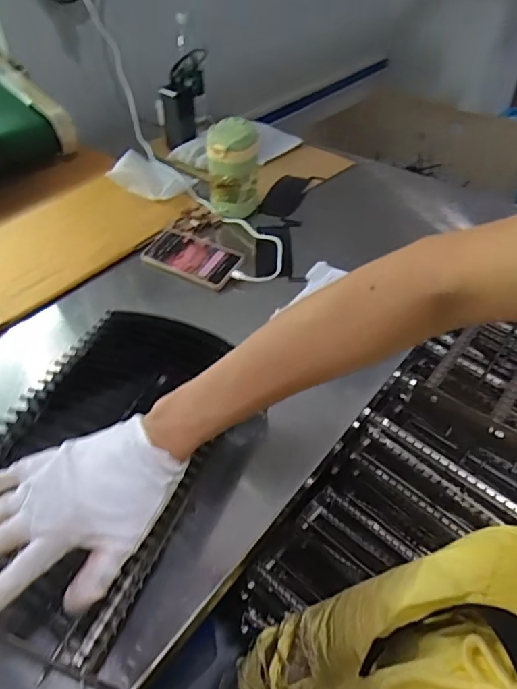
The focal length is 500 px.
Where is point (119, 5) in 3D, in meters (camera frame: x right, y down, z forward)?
(-0.332, -0.814, 1.206)

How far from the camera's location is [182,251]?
32.43 inches

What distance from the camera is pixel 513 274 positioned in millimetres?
257

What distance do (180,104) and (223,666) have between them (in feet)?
3.940

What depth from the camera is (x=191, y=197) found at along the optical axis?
0.956 m

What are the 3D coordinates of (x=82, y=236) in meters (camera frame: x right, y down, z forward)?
(-0.297, -0.183, 0.849)

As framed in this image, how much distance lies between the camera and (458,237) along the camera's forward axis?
295 mm

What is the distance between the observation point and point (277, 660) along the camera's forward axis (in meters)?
0.600

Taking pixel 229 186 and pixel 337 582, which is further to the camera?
pixel 229 186

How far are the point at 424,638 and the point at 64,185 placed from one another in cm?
104.4

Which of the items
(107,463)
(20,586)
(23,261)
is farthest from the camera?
(23,261)

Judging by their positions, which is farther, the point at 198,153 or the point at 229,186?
the point at 198,153

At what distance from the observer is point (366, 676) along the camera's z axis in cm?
38.9

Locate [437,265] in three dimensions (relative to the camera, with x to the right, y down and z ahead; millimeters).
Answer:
(103, -45, 289)

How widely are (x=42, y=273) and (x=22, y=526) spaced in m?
0.523

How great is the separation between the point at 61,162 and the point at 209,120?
0.373 metres

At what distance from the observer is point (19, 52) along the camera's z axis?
110.0cm

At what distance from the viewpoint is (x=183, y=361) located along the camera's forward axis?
490 millimetres

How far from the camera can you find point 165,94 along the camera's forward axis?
1049mm

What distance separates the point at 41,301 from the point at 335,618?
58.5 centimetres

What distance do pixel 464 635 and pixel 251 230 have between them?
68.2cm

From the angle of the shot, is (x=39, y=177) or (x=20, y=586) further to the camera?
(x=39, y=177)

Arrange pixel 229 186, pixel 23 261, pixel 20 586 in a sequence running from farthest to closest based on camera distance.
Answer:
pixel 229 186 → pixel 23 261 → pixel 20 586
